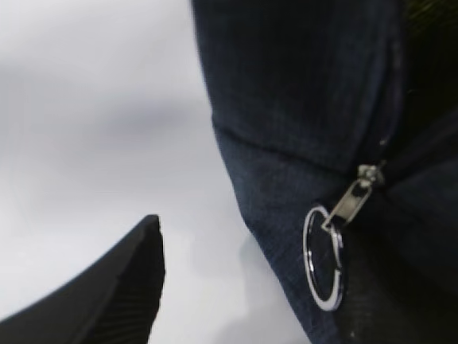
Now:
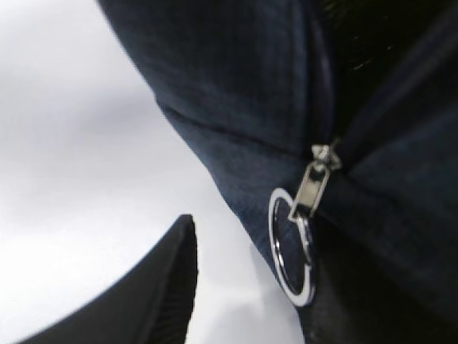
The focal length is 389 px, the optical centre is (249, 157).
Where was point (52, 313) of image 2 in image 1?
hidden
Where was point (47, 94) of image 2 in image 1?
[81, 96]
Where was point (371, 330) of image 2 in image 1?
on the gripper
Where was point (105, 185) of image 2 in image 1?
[132, 188]
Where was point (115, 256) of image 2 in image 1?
hidden
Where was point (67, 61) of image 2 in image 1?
[102, 67]
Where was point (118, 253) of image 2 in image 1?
hidden
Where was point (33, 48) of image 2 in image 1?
[70, 51]
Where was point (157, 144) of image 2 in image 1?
[184, 153]
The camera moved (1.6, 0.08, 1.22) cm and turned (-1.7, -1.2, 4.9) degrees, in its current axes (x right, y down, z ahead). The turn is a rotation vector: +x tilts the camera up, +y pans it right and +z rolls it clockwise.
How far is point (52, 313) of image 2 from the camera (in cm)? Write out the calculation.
Match in image 1: hidden, so can't triangulate
Depth ~ 16.6 cm
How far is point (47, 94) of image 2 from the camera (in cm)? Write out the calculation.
Match in image 1: (81, 96)
Lens distortion: small
Without the rotation = (81, 96) rotated by (1.7, 1.2, -4.9) degrees = (85, 99)
Disparity in x = 85 - 47 = 38 px
Pixels from centre = 85 - 249 = -164 px
Depth = (focal length * move right - pixels from centre * move ahead) / disparity = (389 * 1.6 - (-164) * 1.22) / 38 = (622.4 - (-200.08)) / 38 = 822.48 / 38 = 21.6 cm
